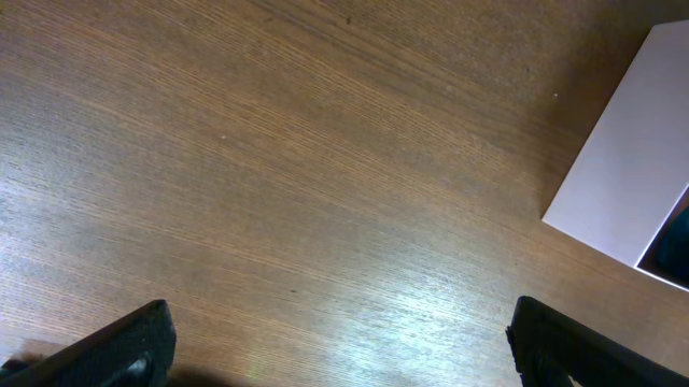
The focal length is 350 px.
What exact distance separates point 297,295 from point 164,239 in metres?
0.118

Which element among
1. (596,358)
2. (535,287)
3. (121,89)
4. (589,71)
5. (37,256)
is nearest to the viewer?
(596,358)

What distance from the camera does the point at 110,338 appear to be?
0.071 m

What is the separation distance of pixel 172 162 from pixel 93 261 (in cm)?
10.1

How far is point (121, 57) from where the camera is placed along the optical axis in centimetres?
22.9

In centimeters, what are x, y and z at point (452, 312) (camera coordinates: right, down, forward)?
(10.6, 11.7, 34.5)

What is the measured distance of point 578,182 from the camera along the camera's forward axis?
306 mm

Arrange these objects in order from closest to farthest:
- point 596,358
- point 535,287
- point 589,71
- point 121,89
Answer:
point 596,358 < point 121,89 < point 589,71 < point 535,287

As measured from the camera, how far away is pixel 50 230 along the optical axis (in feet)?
0.829

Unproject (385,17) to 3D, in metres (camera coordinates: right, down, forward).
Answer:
(0.029, -0.129, 0.253)

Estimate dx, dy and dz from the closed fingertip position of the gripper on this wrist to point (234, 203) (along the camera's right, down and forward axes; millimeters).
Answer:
(-86, -26, 177)

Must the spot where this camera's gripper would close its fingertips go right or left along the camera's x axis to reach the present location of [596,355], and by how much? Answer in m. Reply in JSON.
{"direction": "right", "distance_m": 0.048}

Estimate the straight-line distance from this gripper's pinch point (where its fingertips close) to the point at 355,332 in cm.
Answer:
25.5

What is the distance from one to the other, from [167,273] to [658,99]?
41.2cm

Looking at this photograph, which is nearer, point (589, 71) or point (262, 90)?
point (262, 90)

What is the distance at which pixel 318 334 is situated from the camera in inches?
12.71

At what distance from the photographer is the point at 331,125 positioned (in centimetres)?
26.8

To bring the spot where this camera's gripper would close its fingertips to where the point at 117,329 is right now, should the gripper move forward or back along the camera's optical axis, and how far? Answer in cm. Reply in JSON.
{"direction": "back", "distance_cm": 2.1}

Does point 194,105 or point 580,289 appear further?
point 580,289

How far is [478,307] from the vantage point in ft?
1.149

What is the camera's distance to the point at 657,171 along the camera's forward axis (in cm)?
25.0

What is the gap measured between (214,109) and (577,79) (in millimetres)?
299

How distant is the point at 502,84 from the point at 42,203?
14.17 inches

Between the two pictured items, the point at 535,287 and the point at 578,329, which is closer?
the point at 578,329

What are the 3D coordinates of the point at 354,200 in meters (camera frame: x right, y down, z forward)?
(0.007, 0.005, 0.290)

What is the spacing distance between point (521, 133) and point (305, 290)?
0.233 meters

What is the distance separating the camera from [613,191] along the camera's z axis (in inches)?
10.78
